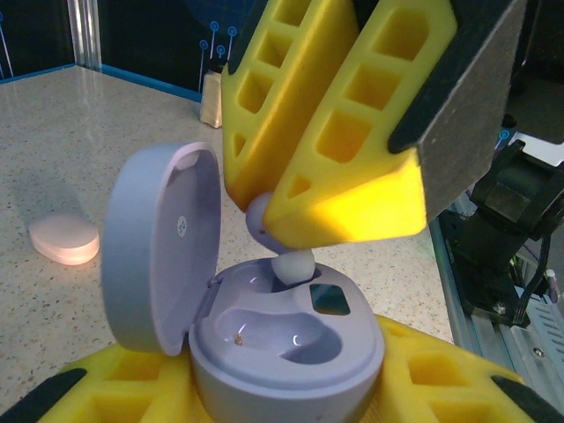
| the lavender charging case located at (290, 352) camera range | 7 cm. |
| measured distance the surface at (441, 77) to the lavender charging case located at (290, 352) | 6 cm. |
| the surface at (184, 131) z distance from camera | 56 cm. |
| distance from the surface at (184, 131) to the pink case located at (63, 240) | 31 cm. |
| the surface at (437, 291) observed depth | 38 cm. |
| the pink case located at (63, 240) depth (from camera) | 29 cm. |
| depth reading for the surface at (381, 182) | 7 cm. |
